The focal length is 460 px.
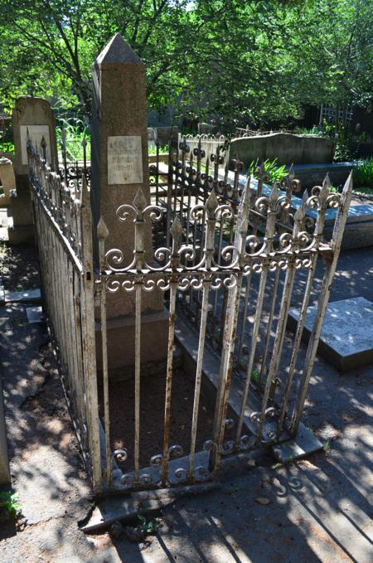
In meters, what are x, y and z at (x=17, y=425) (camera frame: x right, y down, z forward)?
(-1.40, 1.20, 3.81)

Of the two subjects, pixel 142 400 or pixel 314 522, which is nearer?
pixel 314 522

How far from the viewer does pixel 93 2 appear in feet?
19.6

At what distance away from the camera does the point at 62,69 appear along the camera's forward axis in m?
7.17

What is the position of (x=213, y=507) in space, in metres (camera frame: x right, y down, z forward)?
(0.18, 1.54, 3.12)

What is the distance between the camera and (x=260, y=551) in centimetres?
282

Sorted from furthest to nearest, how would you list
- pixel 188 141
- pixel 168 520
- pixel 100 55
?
pixel 188 141 > pixel 100 55 > pixel 168 520

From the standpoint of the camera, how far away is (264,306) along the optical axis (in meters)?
5.98

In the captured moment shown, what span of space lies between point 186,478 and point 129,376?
1.68 m

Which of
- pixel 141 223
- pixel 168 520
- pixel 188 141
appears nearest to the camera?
pixel 141 223

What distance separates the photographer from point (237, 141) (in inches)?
465

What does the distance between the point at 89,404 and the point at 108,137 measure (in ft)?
7.41

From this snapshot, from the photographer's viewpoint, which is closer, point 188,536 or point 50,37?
point 188,536

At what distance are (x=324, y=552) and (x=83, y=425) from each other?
180 centimetres

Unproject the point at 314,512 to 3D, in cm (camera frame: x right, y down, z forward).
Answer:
(87, 156, 309)

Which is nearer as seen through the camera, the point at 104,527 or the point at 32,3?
the point at 104,527

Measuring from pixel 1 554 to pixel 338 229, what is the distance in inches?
116

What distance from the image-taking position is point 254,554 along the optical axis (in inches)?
110

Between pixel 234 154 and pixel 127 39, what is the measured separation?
18.4ft

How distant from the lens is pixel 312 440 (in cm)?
368

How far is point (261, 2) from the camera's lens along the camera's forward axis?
6359mm

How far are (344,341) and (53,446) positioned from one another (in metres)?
3.07

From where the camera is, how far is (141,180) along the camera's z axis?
4141 millimetres
